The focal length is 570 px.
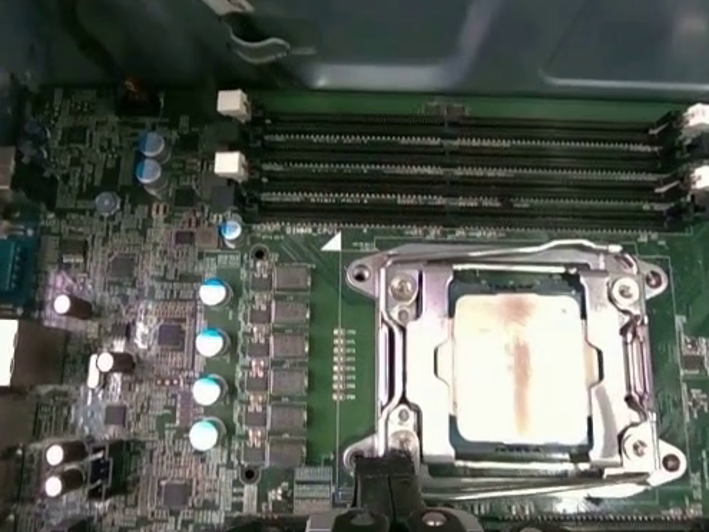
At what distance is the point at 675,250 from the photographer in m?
0.186

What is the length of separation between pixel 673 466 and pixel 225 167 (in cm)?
16.1

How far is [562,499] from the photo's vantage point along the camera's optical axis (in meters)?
0.167

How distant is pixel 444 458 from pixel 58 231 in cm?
13.8

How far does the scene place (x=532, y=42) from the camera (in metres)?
0.167

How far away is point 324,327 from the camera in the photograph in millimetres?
176

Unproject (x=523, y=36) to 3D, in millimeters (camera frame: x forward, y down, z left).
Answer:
(164, -67, -49)

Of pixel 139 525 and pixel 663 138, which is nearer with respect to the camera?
pixel 139 525

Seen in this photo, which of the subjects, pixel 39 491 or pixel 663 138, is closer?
pixel 39 491

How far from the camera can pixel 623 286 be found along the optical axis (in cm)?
17.7

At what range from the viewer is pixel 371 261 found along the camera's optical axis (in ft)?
0.588

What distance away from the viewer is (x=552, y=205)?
18.5 cm

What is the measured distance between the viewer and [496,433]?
16.5 cm

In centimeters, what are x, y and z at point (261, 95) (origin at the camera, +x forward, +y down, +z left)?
(18.8, -5.7, 3.1)

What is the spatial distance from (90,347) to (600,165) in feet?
0.565

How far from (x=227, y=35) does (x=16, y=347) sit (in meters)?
0.103

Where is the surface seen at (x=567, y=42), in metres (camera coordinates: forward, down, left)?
(0.166, -0.066, -0.063)

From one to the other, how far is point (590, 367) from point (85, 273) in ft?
0.518

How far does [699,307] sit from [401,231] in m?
0.099

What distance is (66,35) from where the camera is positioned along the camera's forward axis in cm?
15.2
